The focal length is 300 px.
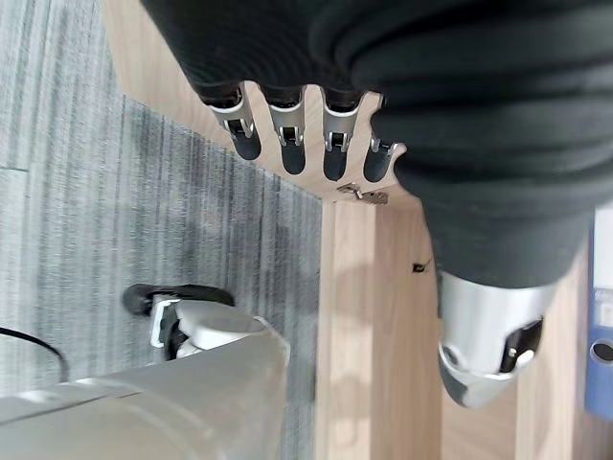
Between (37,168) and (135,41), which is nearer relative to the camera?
(135,41)

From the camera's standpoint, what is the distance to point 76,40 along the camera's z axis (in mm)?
480

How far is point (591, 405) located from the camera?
29.7cm

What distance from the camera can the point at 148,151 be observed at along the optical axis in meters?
0.515

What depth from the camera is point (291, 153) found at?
189 millimetres

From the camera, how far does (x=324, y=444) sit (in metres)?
0.603

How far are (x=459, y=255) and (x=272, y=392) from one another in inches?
6.97

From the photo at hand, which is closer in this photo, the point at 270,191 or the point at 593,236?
the point at 593,236

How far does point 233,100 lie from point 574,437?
40.8cm

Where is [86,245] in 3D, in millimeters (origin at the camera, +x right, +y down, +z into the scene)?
(-361, -2, 480)

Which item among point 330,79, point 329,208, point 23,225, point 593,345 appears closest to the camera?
point 330,79

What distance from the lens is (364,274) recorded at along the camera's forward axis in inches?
24.61

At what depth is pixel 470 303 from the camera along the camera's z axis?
0.063 m

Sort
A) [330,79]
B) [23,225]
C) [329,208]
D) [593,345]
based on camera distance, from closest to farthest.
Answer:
1. [330,79]
2. [593,345]
3. [23,225]
4. [329,208]

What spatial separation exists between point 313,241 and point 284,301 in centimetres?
13.8

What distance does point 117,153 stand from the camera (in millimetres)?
497

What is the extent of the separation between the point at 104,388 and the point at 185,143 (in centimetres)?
49.5

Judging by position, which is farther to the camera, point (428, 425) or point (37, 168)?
point (428, 425)

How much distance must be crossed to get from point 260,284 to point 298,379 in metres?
0.216

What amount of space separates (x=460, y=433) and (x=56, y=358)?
30.55 inches

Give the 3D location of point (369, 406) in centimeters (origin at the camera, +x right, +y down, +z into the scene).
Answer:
(11.6, 33.3, 62.6)

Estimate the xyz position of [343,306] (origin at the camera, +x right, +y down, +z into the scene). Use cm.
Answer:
(6.0, 12.0, 60.7)

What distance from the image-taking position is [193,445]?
0.417ft
